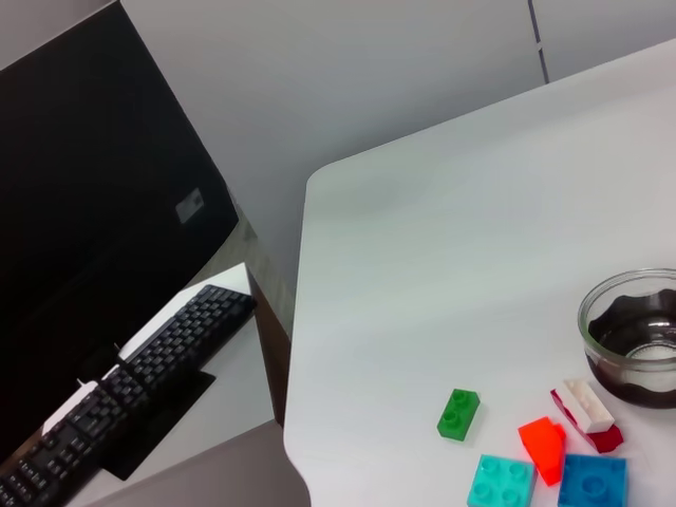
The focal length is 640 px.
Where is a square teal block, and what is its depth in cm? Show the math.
Position in the image: (503, 483)
Endpoints: (474, 480), (532, 490)
Size in the image = √((532 − 474)² + (490 − 480)²) = 59 px
Physical size ≈ 3.2 cm
Depth = focal length × physical size ÷ size in the image = 640 × 3.2 ÷ 59 = 34.7 cm
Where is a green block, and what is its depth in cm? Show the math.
Position in the image: (463, 404)
Endpoints: (448, 437), (468, 391)
Size in the image = √((468 − 448)² + (437 − 391)²) = 50 px
Physical size ≈ 3.2 cm
Depth = focal length × physical size ÷ size in the image = 640 × 3.2 ÷ 50 = 41.0 cm
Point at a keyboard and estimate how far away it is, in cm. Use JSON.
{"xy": [67, 456], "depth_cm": 79.2}
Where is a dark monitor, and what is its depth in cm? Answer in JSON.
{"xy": [116, 205], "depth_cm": 79.2}
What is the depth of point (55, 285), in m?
0.740
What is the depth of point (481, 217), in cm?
56.3
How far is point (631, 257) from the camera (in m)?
0.458
